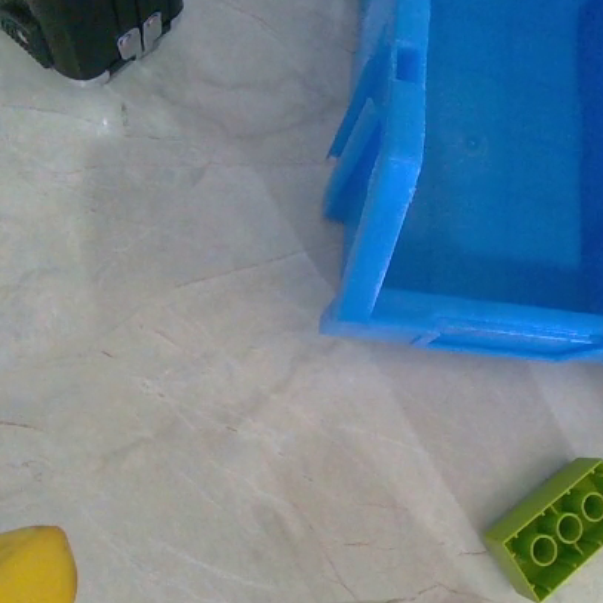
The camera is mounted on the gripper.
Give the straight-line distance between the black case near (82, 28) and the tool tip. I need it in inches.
8.4 in
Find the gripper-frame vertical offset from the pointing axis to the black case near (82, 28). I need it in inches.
up: 3.2 in
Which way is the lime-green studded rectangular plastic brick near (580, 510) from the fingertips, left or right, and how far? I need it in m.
right: 0.098 m
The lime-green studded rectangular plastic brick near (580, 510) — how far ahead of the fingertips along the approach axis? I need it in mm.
131 mm
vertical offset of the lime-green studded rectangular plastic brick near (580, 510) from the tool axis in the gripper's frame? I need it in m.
down: 0.110 m
